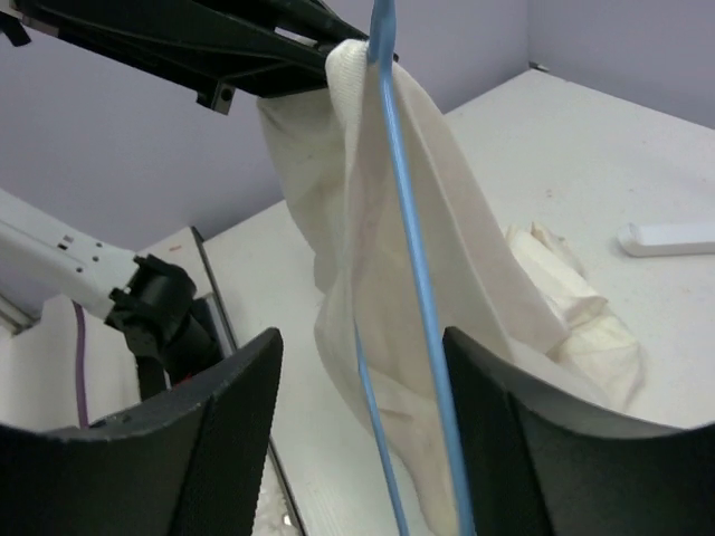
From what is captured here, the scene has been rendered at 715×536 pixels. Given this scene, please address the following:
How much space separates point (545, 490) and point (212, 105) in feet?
0.711

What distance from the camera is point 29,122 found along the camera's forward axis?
0.576 meters

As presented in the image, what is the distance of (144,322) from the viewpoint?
444 millimetres

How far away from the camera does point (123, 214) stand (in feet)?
2.301

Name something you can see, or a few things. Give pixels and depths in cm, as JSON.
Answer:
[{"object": "t-shirt", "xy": [458, 268], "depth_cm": 17.5}]

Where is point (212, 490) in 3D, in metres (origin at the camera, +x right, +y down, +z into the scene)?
(-0.030, 0.042, 0.085)

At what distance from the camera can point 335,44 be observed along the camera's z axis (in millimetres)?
165

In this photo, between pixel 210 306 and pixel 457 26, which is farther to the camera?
pixel 457 26

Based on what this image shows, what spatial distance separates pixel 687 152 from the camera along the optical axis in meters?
0.581

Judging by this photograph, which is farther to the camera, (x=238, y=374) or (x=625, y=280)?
(x=625, y=280)

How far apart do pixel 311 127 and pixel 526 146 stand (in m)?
0.572

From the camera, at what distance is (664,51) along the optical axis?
2.103ft

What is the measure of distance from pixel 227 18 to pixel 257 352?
0.396 feet

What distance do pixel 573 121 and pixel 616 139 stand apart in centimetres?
8.3

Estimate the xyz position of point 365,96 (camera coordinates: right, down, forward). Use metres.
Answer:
(0.000, -0.057, 0.139)

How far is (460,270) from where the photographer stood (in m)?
0.174

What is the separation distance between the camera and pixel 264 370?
124 mm

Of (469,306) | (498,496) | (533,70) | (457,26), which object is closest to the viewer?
(498,496)
